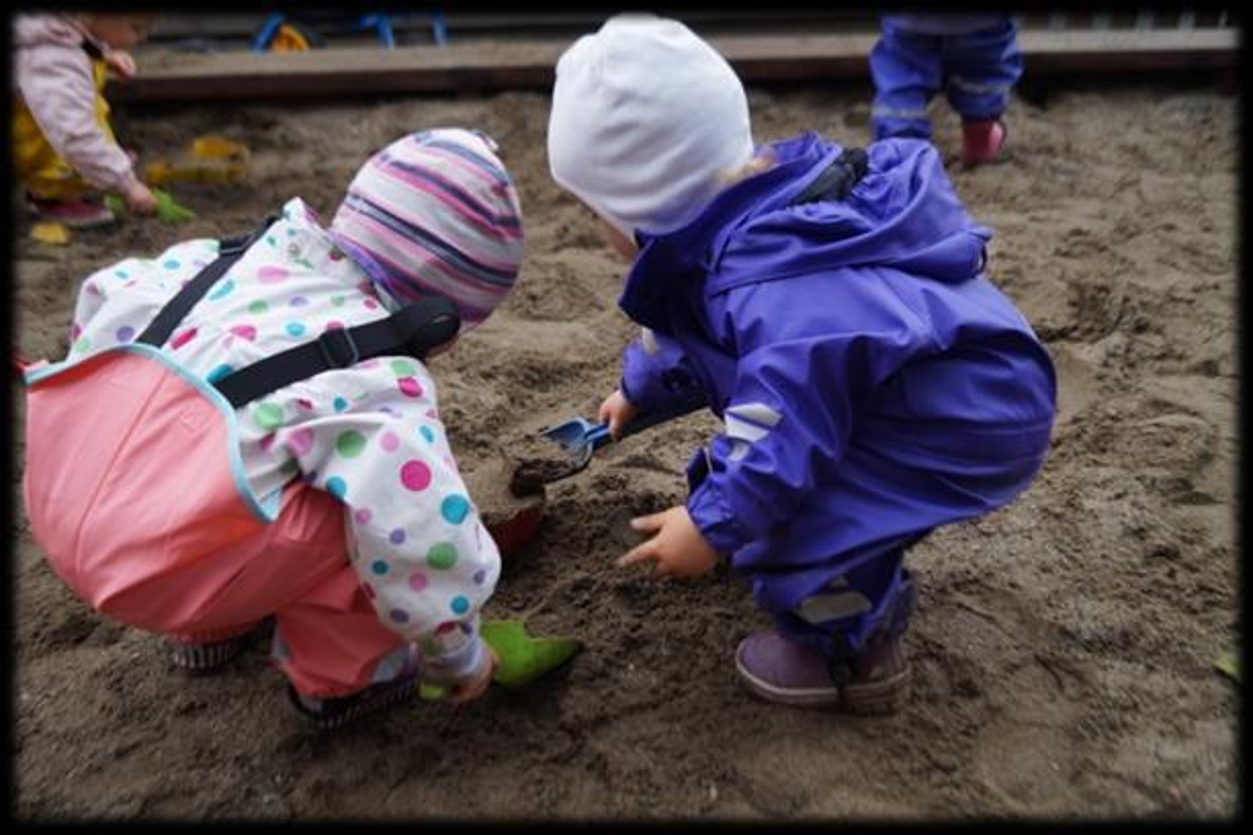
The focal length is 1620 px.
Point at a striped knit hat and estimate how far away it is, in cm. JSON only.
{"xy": [435, 222], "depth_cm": 148.3}
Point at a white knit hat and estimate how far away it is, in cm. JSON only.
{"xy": [645, 123], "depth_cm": 141.0}
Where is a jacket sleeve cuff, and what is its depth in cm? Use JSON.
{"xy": [715, 520], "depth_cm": 135.5}
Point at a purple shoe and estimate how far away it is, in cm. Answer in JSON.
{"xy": [832, 678], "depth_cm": 149.6}
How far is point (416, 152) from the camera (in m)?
1.500
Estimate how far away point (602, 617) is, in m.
1.628
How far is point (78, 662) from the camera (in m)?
1.588
